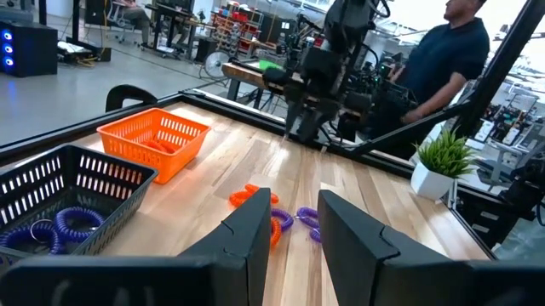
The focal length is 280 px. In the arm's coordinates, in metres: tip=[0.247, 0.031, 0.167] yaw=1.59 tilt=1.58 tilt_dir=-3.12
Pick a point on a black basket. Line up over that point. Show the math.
Black basket: pixel (74, 177)
Spot straight below the gripper: below the picture
Error right in the picture: about -0.220 m
Error up in the picture: about 0.207 m
Picture right, in the arm's axes = (cos(yaw), sin(yaw)) = (cos(1.59), sin(1.59)) = (-0.019, 1.000)
Picture up, in the arm's axes = (-sin(yaw), cos(yaw)) = (-1.000, -0.019)
Move = error right * picture right + error up * picture up = -0.220 * (-0.019, 1.000) + 0.207 * (-1.000, -0.019) = (-0.203, -0.224) m
New position = tip + move = (0.247, 0.031) + (-0.203, -0.224) = (0.044, -0.193) m
Distance to move = sqrt((-0.203)^2 + (-0.224)^2) = 0.302 m
Lined up before the move (within 0.02 m)? 0.302 >= 0.02, so no
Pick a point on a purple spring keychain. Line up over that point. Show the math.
Purple spring keychain: pixel (281, 215)
Spot straight below the gripper: below the picture
Error right in the picture: about 0.045 m
Error up in the picture: about 0.253 m
Picture right, in the arm's axes = (cos(yaw), sin(yaw)) = (cos(1.59), sin(1.59)) = (-0.019, 1.000)
Picture up, in the arm's axes = (-sin(yaw), cos(yaw)) = (-1.000, -0.019)
Move = error right * picture right + error up * picture up = 0.045 * (-0.019, 1.000) + 0.253 * (-1.000, -0.019) = (-0.254, 0.040) m
New position = tip + move = (0.247, 0.031) + (-0.254, 0.040) = (-0.007, 0.071) m
Distance to move = sqrt((-0.254)^2 + 0.040^2) = 0.257 m
Lined up before the move (within 0.02 m)? 0.257 >= 0.02, so no
